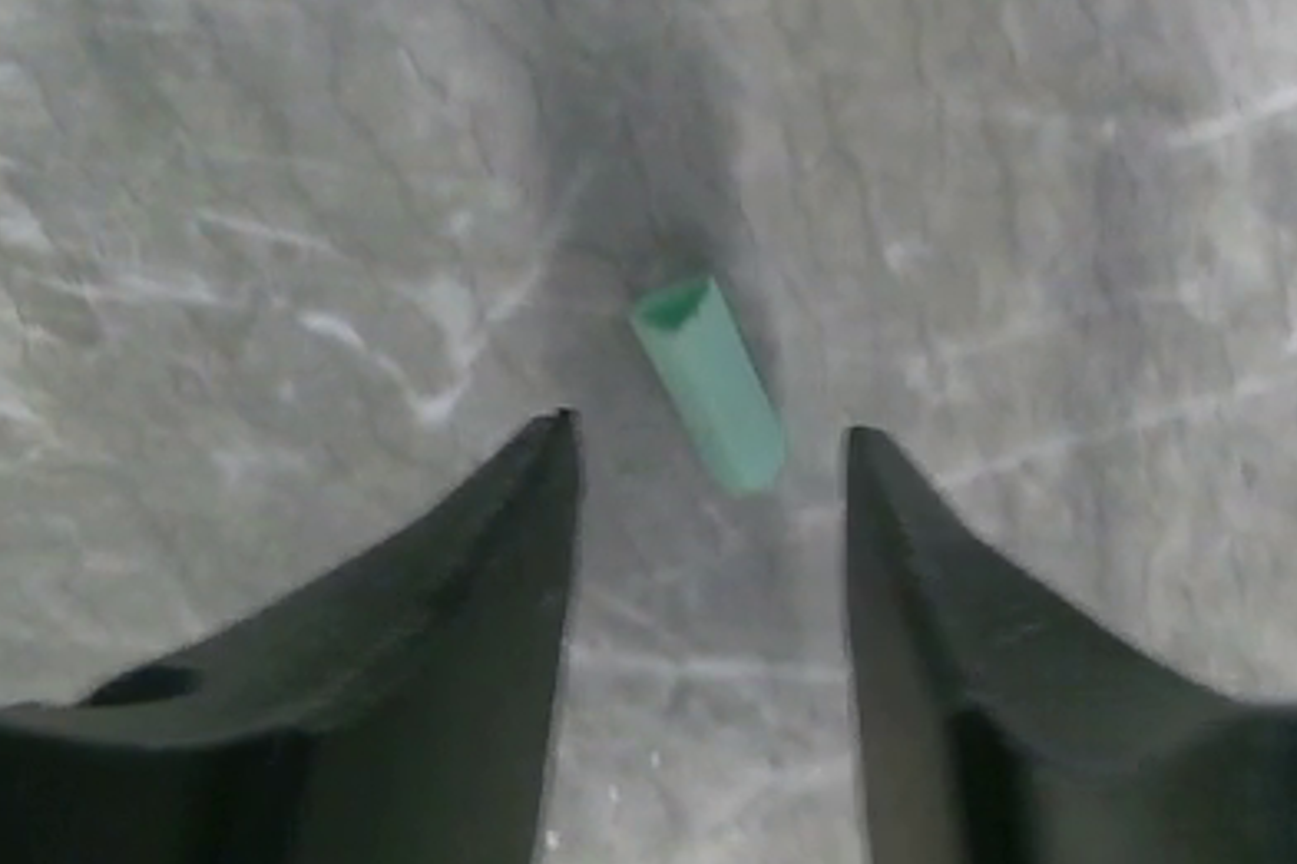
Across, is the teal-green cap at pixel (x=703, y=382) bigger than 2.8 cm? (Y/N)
N
